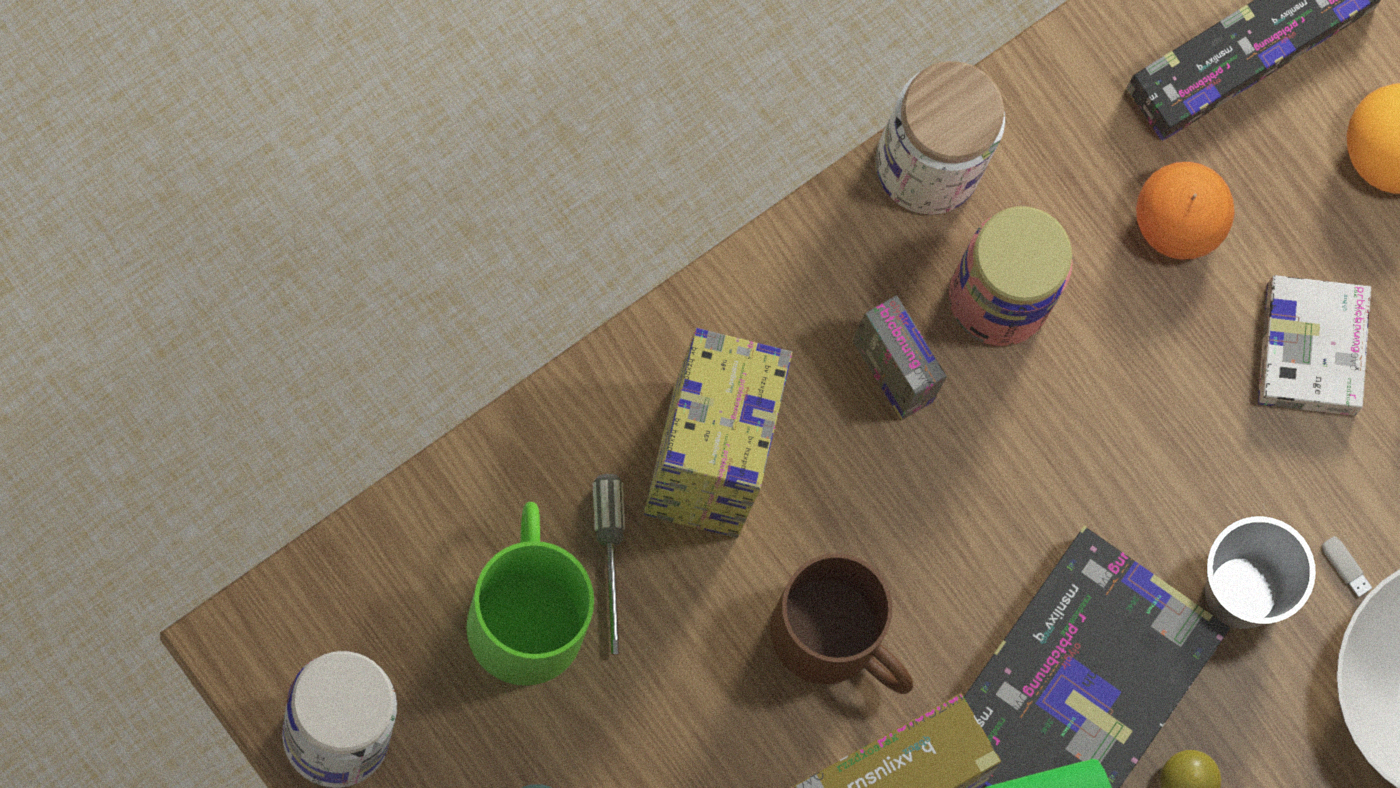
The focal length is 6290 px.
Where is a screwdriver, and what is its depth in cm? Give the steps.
Location: (610, 537)
Opposite edges: (607, 474), (615, 654)
Apparent size = sqrt((615 - 607)^2 + (654 - 474)^2) = 180 px
True size ≈ 12.7 cm
Depth = focal length * true size / apparent size = 6290 * 12.7 / 180 = 443.8 cm
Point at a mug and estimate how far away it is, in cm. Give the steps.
Location: (836, 623)
Opposite edges: (838, 682), (853, 556)
Apparent size = sqrt((853 - 838)^2 + (682 - 556)^2) = 127 px
True size ≈ 9.0 cm
Depth = focal length * true size / apparent size = 6290 * 9.0 / 127 = 445.7 cm
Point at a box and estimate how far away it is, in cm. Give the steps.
Location: (899, 357)
Opposite edges: (870, 311), (928, 404)
Apparent size = sqrt((928 - 870)^2 + (404 - 311)^2) = 110 px
True size ≈ 8.1 cm
Depth = focal length * true size / apparent size = 6290 * 8.1 / 110 = 463.2 cm
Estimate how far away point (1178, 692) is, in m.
4.408
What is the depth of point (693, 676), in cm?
442.3
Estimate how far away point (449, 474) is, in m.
4.441
